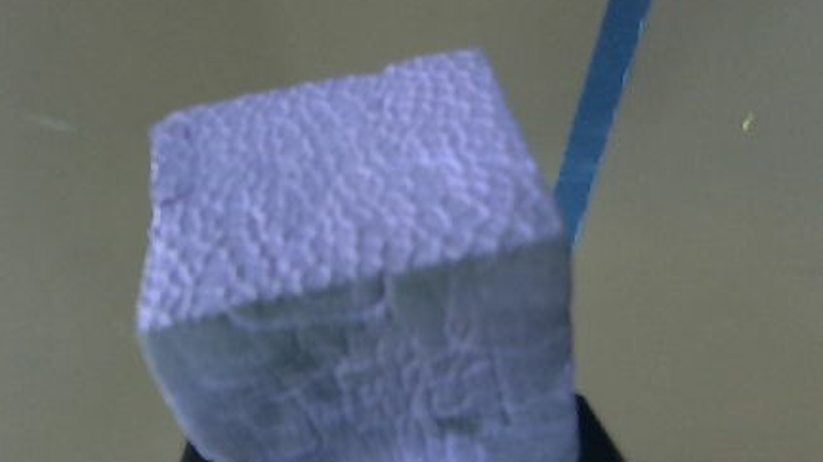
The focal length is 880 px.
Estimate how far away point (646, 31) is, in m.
0.208
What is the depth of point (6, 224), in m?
0.227
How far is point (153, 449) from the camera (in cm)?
26.5
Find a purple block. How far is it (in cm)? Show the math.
Position in the image: (356, 306)
Edge pixels: (145, 354), (568, 301)
Apparent size = sqrt((568 - 145)^2 + (354 - 301)^2) = 426 px
True size: about 5.3 cm
Distance = focal length * true size / apparent size = 880 * 5.3 / 426 = 10.9 cm
